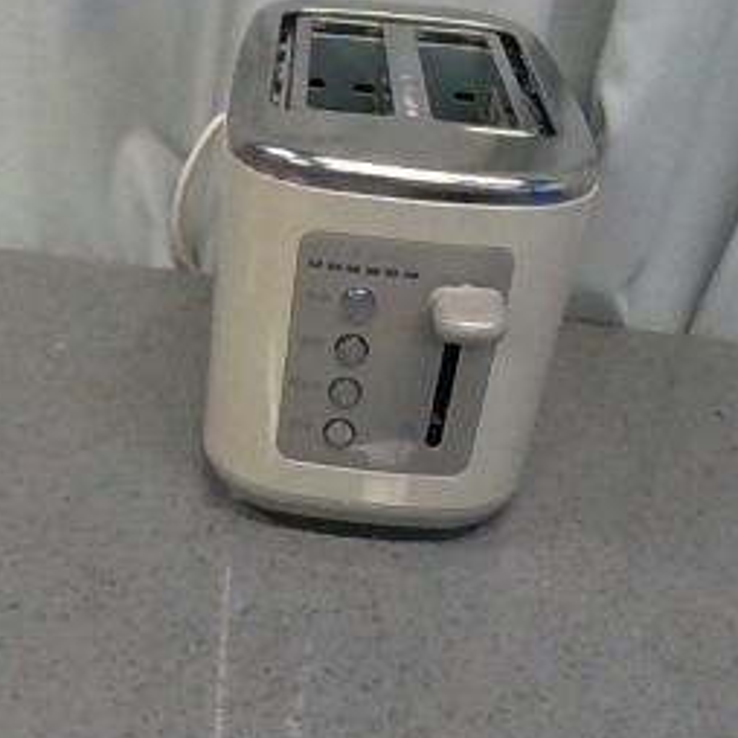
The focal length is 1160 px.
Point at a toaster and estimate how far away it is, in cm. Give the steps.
Location: (414, 155)
Opposite edges: (219, 251), (566, 278)
Span in pixels = sqrt((566 - 219)^2 + (278 - 251)^2) = 348 px
Physical span: about 14.0 cm
Distance = focal length * physical span / span in pixels = 1160 * 14.0 / 348 = 46.7 cm
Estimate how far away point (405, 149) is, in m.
0.444
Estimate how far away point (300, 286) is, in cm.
46.1
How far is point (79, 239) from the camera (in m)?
0.766
